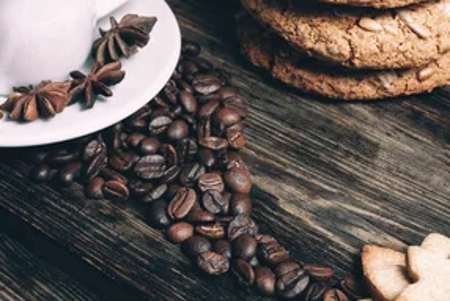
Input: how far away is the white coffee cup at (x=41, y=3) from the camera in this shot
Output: around 0.410 m
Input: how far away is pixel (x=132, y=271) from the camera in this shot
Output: around 0.401 m
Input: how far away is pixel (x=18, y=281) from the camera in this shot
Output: around 0.397 m
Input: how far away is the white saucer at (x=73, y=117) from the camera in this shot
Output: around 0.418 m
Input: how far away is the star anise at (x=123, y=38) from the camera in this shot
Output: around 0.445 m
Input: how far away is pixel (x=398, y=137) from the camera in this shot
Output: around 0.452 m
